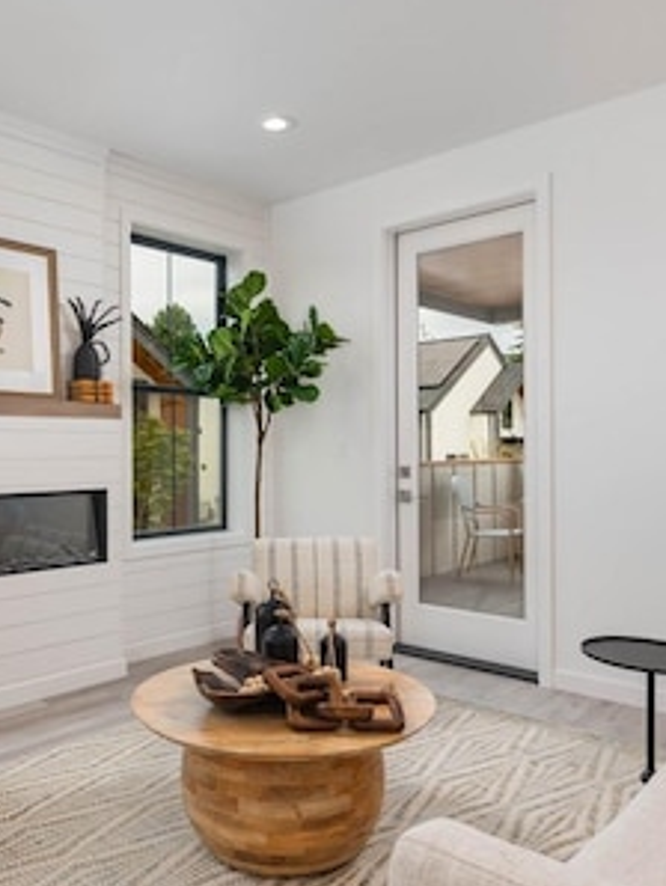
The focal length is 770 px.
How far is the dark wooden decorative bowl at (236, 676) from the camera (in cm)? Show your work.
Edges: (191, 668), (280, 712)
True span ≈ 28.6 cm
Span in pixels = √((280 − 191)² + (712 − 668)²) = 99 px
Depth = focal length × true span / span in pixels = 770 × 28.6 / 99 = 222.4 cm
